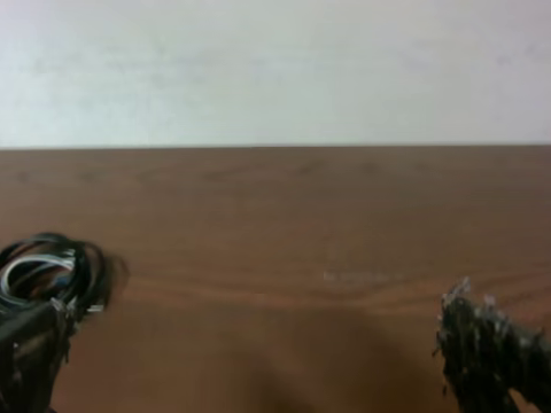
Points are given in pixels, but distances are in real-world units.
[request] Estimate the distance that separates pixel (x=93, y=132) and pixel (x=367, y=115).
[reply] around 460 millimetres
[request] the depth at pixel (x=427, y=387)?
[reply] around 268 millimetres
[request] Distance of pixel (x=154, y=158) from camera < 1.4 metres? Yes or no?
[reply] yes
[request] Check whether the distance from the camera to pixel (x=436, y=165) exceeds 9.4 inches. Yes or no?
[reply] yes
